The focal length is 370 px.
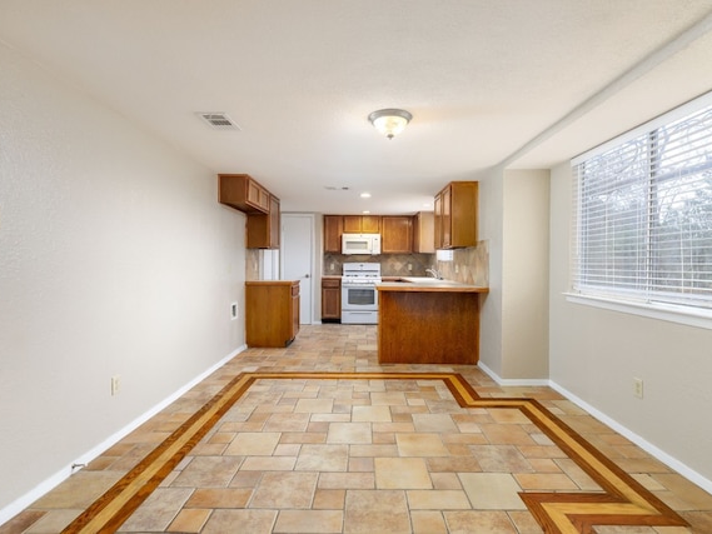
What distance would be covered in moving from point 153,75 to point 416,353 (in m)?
3.60

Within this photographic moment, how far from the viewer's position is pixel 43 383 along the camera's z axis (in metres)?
1.88

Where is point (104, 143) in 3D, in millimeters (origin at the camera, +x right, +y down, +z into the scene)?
(-1529, -754, 2306)

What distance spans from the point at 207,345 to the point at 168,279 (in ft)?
3.41

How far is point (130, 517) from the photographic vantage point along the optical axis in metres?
1.71

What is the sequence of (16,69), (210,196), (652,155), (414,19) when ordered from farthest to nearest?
(210,196)
(652,155)
(16,69)
(414,19)

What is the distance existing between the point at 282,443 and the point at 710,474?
2318mm

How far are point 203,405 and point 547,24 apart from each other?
10.7ft

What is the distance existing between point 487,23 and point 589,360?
102 inches

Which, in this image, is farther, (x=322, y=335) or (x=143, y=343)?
(x=322, y=335)

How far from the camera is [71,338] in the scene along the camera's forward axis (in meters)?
2.07

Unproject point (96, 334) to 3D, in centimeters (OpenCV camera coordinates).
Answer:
(-154, 40, 226)

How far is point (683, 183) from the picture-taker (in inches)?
81.5

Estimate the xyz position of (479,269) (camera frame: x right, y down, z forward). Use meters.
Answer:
(1.41, 0.03, 4.21)

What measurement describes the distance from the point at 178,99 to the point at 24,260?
1.17m

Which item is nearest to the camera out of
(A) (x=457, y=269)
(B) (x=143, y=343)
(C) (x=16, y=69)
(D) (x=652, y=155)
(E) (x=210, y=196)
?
(C) (x=16, y=69)

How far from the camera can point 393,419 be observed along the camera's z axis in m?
2.77

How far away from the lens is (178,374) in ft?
10.6

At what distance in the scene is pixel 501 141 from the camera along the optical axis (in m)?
2.90

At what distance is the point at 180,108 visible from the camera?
234 centimetres

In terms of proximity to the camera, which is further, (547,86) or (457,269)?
(457,269)

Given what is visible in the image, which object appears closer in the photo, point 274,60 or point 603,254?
point 274,60

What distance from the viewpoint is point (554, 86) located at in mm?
1982
